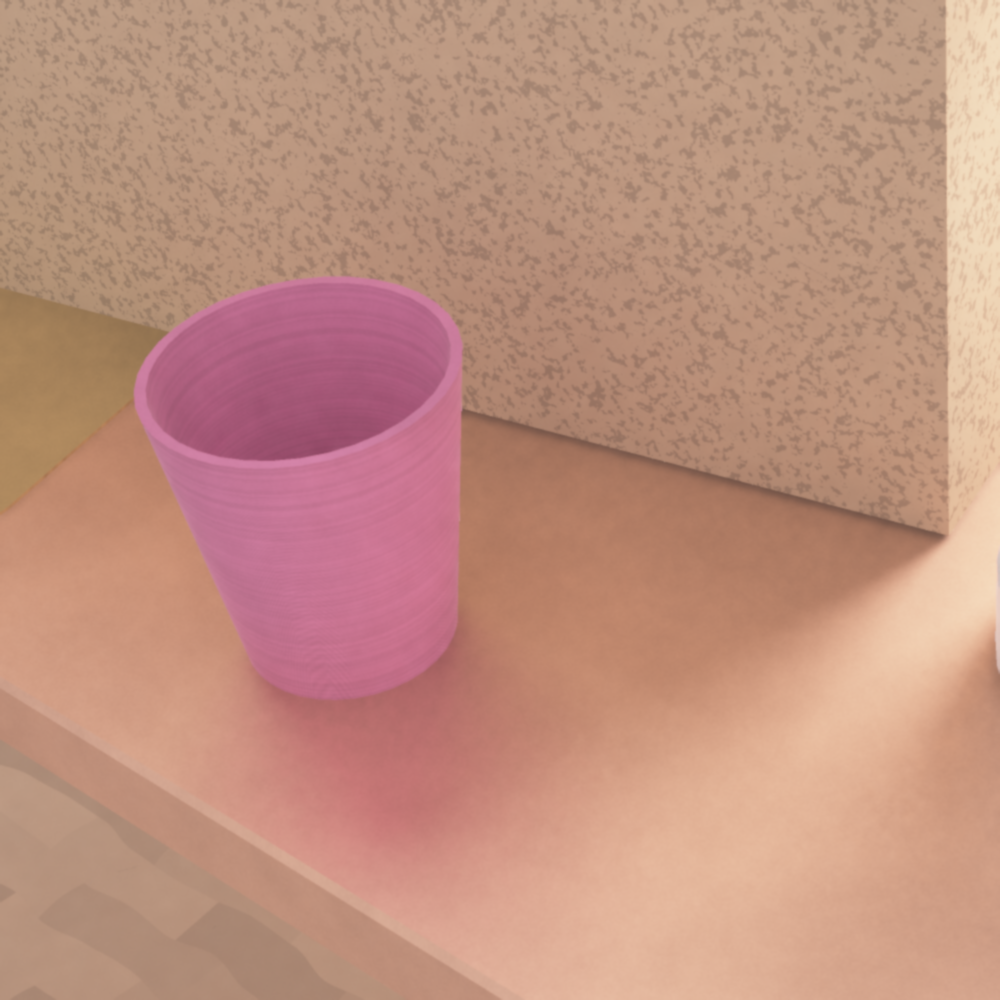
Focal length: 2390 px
[request] Work out how far the cup at x=337, y=524 is from the camera's viewpoint. Reply in plain English.
[reply] Around 59.0 cm.
[request] Would you say the surface at x=524, y=317 sits under 100 cm away from the camera? Return a boolean.
[reply] True
[request] How far from the camera would you say the surface at x=382, y=275 is? Reply in plain English.
[reply] 71.9 cm from the camera.
[request] is the camera less than 95 cm away from the surface at x=848, y=106
Return a boolean.
[reply] True
[request] Would you say the surface at x=465, y=96 lies more than 40 cm from where the camera is? Return a boolean.
[reply] True
